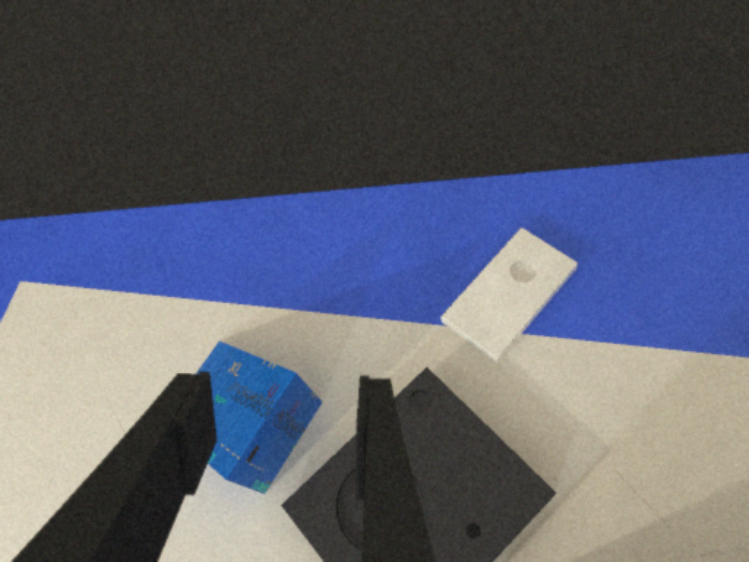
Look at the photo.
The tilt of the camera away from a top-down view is 28°.
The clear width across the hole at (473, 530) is 0.3 in.
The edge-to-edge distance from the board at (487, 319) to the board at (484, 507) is 1.2 in.
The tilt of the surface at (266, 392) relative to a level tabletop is 35°.
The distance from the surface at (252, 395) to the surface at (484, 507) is 5.0 in.
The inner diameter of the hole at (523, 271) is 0.6 in.
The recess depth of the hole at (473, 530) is 0.3 in.
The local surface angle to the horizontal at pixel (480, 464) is 0°.
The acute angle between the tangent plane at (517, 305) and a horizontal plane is 0°.
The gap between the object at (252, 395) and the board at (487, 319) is 3.3 in.
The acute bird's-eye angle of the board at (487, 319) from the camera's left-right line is 47°.
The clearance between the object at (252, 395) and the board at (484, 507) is 0.6 in.
